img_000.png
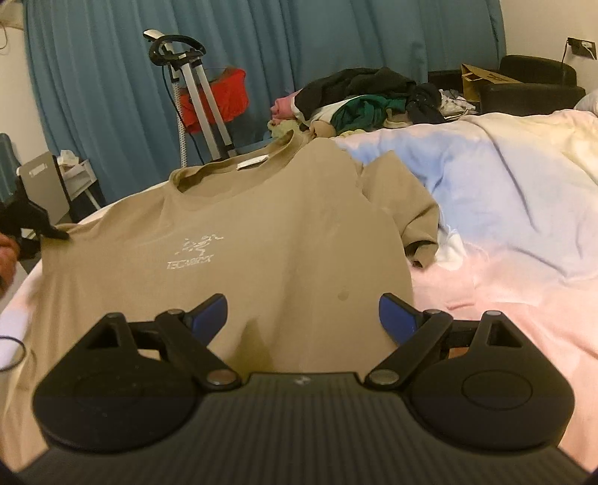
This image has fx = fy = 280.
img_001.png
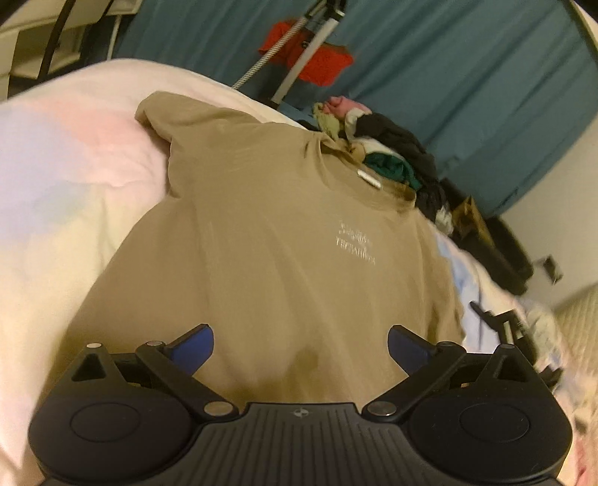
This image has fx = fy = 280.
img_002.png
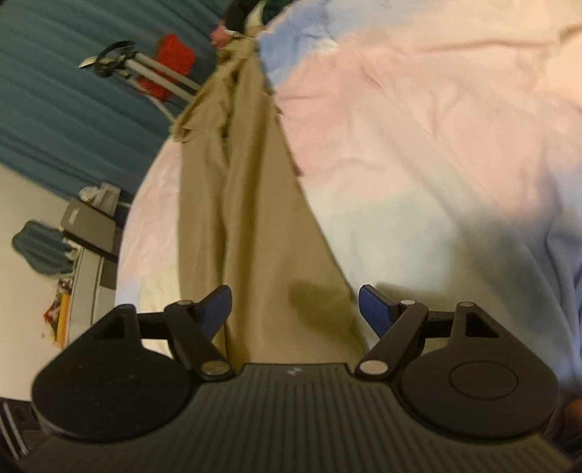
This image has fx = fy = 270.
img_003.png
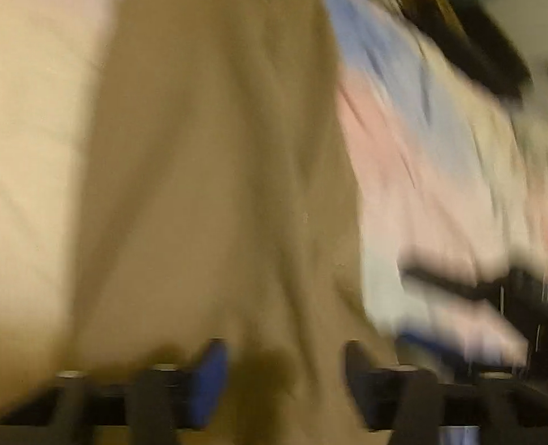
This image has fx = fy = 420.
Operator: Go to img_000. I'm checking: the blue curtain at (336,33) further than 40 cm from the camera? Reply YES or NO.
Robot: YES.
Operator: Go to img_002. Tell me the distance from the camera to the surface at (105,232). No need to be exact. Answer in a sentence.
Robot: It's 138 cm away.
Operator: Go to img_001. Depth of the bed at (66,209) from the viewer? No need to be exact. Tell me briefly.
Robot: Somewhere near 20 cm.
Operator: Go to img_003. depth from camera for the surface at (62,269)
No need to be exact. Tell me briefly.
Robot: Maybe 21 cm.
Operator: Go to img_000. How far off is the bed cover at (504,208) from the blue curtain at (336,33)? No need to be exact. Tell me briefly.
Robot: Just about 126 cm.
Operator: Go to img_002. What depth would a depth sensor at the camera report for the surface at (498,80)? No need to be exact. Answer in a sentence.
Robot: The camera is 14 cm from the surface at (498,80).
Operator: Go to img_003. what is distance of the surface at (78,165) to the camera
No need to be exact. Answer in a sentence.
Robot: I'd estimate 23 cm.
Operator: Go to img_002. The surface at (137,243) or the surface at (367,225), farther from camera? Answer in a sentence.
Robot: That would be the surface at (137,243).
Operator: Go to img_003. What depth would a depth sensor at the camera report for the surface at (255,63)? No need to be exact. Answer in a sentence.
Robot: The surface at (255,63) sits about 35 cm away.
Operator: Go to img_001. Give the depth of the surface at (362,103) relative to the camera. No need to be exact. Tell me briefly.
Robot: Roughly 132 cm.
